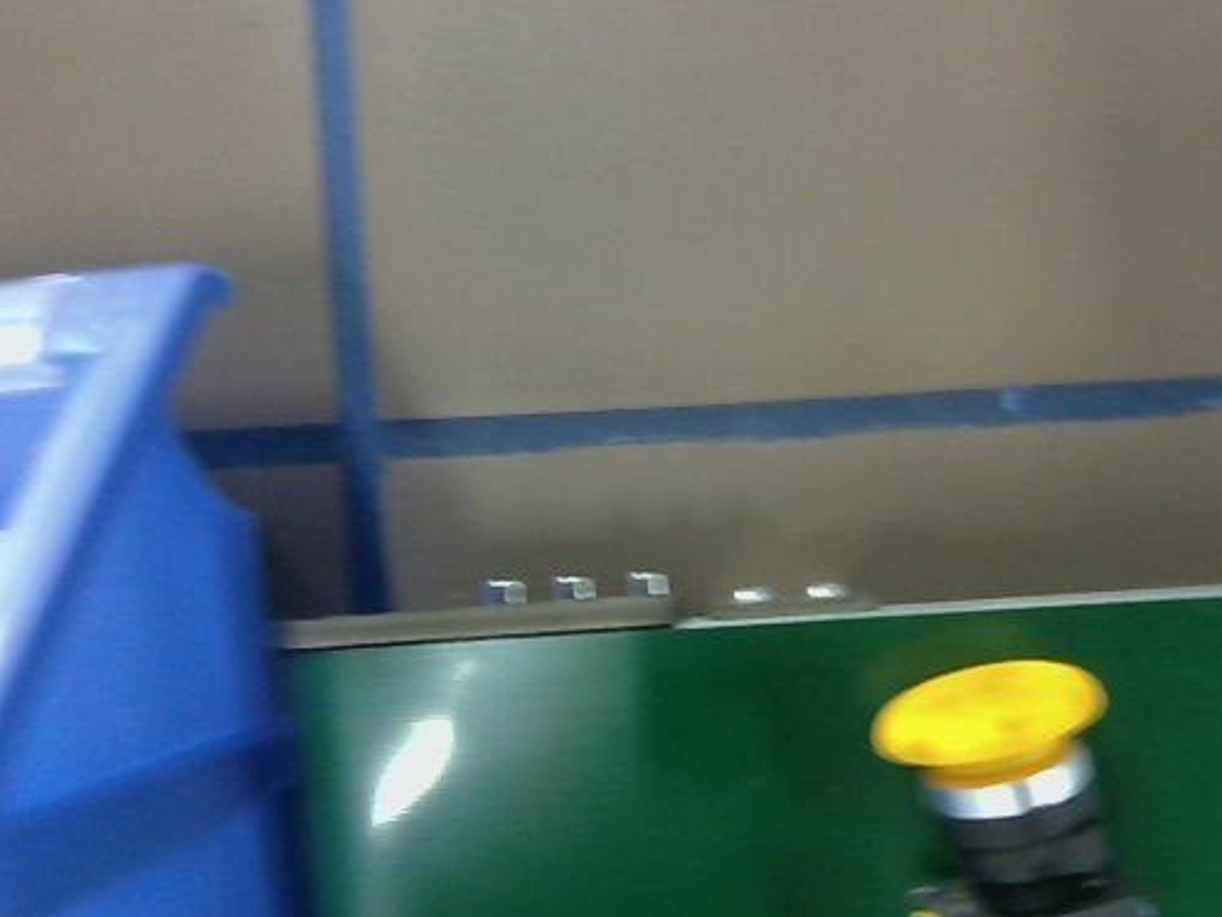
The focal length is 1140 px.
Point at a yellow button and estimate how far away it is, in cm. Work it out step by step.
Position in the image: (989, 723)
Edges: (873, 745), (1106, 703)
Apparent span = sqrt((1106 - 873)^2 + (745 - 703)^2) = 237 px
Actual span: about 4.6 cm
Distance = focal length * actual span / apparent span = 1140 * 4.6 / 237 = 22.1 cm
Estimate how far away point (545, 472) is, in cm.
29.5
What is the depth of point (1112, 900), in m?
0.22
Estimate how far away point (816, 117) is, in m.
0.30
